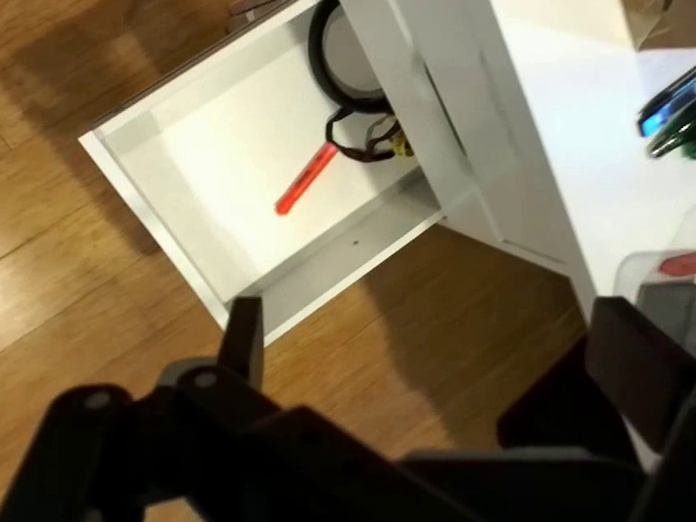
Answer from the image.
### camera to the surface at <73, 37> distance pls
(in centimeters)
96.6

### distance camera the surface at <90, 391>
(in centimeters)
10.5

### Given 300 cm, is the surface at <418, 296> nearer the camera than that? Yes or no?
Yes.

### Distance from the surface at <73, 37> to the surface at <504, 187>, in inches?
30.1

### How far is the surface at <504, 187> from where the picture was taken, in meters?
0.600

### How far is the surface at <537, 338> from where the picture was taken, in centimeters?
156.6

